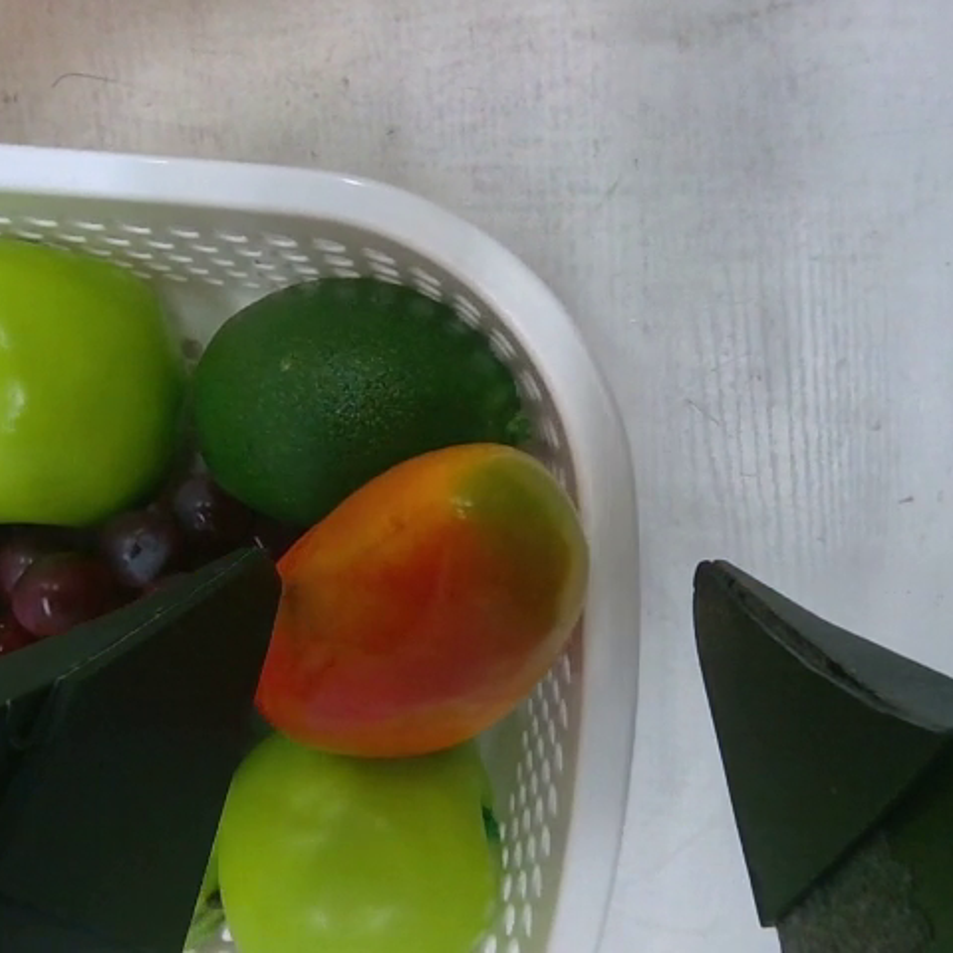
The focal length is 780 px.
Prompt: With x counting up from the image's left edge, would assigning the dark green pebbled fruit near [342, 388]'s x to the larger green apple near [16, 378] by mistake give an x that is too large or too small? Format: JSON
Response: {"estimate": "too large"}

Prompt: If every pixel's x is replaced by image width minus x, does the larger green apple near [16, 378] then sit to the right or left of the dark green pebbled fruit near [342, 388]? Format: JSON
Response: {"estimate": "right"}

